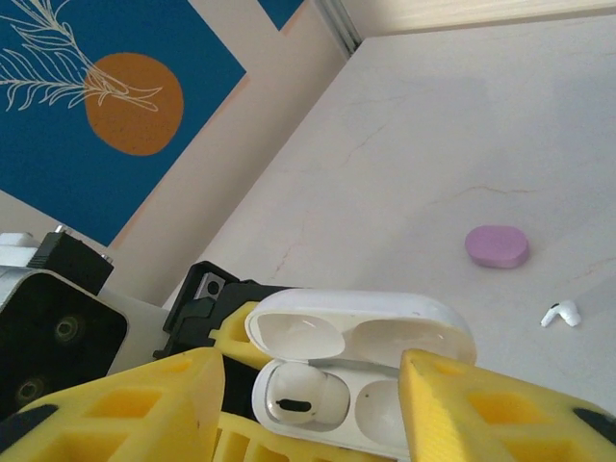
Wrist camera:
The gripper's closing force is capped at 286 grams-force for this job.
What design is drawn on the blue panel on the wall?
It has white line-drawn leafy sprigs overlapping an orange-brown circle.
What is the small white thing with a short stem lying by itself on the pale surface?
A wireless earbud
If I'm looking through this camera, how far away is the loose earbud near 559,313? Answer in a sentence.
The estimated depth of the loose earbud near 559,313 from the camera is 339 mm.
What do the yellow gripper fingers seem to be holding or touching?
An open white earbud case
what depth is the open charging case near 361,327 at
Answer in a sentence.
Looking through the camera, the open charging case near 361,327 is about 92 mm away.
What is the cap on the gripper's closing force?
286 grams-force
